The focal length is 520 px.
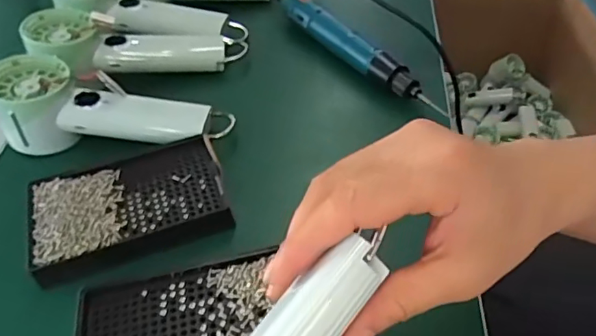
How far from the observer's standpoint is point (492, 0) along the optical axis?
50.88 inches

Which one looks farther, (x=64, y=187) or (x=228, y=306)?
(x=64, y=187)

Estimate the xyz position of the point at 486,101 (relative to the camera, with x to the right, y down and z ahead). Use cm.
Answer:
(49.8, -17.5, 133.1)

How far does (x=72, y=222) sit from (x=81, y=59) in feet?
0.595

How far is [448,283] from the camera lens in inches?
9.09

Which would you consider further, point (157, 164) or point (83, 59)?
point (83, 59)

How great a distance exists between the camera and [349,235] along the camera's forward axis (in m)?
0.223

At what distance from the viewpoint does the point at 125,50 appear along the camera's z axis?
1.728 ft

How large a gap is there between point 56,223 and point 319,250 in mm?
252

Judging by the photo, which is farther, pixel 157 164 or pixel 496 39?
pixel 496 39

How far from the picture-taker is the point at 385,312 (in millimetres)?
229

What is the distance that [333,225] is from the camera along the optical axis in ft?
0.727

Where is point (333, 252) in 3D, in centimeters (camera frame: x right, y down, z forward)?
(1.5, 3.6, 22.1)

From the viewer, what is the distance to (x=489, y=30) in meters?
1.337

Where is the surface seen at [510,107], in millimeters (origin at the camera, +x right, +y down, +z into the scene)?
(561, -161, 1328)

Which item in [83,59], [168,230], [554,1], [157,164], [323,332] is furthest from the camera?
[554,1]

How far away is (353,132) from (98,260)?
240 mm

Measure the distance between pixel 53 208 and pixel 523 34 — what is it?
1.265 meters

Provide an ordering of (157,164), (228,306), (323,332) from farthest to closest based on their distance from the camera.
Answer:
(157,164) > (228,306) > (323,332)

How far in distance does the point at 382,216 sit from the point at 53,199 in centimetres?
29.0

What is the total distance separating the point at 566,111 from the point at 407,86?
46.47 inches

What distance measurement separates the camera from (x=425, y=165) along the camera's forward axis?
0.720ft

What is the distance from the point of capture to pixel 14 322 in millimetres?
558
